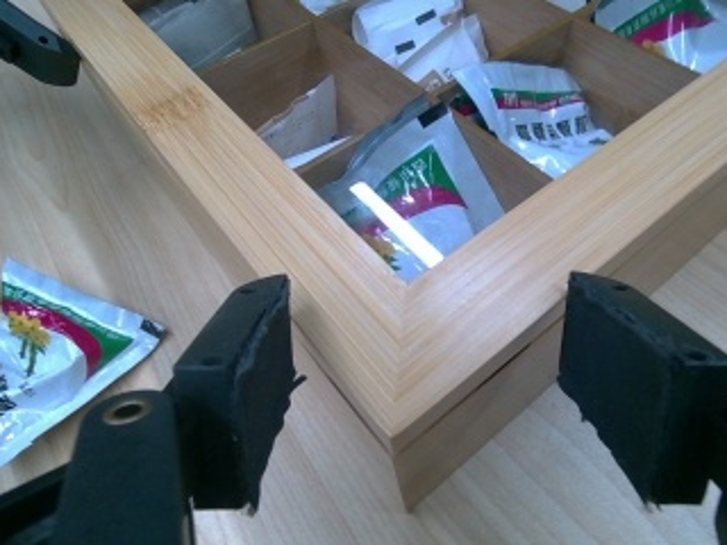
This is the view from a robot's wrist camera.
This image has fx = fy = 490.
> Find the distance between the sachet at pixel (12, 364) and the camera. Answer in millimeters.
approx. 202mm
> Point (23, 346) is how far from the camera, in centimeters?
approx. 20.4cm
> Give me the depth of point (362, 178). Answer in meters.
approx. 0.149m
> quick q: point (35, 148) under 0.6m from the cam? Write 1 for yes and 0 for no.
1
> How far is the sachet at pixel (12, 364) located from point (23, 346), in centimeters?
approx. 0.8cm
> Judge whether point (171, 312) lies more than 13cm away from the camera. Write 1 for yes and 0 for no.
1
